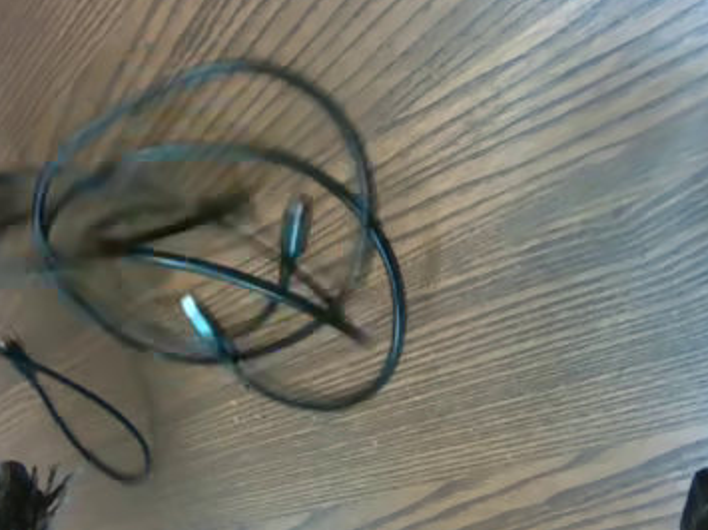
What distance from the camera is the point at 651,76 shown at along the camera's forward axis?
0.213 meters

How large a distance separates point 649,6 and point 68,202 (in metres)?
0.338

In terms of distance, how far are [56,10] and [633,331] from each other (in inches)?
12.96

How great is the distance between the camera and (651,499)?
26.7 centimetres

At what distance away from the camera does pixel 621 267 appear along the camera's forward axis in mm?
240

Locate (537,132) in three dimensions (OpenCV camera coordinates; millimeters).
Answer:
(68, -49, 239)

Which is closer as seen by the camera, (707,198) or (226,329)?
(707,198)

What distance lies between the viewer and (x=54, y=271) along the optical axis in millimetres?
438

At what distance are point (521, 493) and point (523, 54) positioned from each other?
196 millimetres

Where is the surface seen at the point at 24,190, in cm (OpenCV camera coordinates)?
(-21.3, -4.8, 42.3)

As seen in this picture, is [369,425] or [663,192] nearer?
[663,192]

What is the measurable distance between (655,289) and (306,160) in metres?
0.158

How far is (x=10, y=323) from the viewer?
492 millimetres

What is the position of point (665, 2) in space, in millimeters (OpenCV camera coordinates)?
(100, -84, 203)

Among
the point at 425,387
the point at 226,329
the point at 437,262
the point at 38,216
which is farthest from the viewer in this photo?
the point at 38,216

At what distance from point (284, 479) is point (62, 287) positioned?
197 mm

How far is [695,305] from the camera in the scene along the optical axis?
0.757ft

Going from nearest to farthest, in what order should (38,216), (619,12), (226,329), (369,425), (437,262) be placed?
(619,12) < (437,262) < (369,425) < (226,329) < (38,216)

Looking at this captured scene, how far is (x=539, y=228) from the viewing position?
25.2cm

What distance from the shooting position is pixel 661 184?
22.3 cm

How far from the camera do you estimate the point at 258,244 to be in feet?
1.088

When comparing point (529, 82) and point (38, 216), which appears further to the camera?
point (38, 216)

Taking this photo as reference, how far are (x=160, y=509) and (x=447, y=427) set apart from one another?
268 mm
